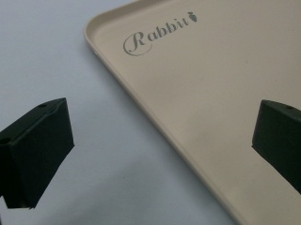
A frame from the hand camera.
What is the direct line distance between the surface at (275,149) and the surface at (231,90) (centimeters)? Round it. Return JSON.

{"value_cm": 10}

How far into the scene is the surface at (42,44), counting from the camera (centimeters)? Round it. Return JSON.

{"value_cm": 21}

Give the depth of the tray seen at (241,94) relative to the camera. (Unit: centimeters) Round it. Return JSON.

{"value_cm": 18}

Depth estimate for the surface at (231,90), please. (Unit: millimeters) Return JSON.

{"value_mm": 178}

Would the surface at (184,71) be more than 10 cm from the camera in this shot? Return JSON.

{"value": true}

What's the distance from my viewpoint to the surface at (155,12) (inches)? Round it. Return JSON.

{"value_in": 9}

